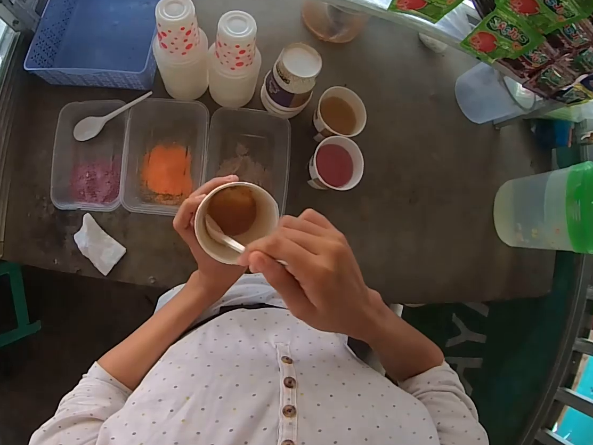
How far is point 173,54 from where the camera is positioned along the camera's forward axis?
0.340 meters

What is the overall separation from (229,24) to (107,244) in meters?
0.356

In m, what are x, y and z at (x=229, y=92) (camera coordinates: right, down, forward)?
(-0.091, -0.190, 0.447)

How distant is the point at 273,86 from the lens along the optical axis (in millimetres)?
439

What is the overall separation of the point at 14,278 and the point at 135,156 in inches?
39.92

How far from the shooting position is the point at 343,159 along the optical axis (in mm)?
486

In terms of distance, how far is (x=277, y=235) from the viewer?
0.744ft

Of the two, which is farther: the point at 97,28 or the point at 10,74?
the point at 97,28

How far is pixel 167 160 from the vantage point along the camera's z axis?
464 millimetres

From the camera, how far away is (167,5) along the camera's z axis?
0.921ft

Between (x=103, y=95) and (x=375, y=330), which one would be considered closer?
(x=375, y=330)

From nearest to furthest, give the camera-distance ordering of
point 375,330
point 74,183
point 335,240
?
point 335,240, point 375,330, point 74,183

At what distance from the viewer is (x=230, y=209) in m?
0.362

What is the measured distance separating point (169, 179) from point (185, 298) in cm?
20.0

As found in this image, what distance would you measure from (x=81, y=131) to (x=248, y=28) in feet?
1.015

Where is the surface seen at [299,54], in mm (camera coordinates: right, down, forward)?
(15, -210, 381)

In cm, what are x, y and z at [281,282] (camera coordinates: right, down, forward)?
(-0.9, 4.2, 22.9)

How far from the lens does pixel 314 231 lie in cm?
24.2

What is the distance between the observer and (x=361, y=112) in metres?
0.456

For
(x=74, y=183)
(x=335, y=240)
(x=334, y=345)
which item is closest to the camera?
(x=335, y=240)

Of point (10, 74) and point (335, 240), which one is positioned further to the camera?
point (10, 74)

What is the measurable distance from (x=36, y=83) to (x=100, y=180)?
0.754 feet

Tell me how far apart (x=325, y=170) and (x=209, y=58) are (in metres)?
0.226
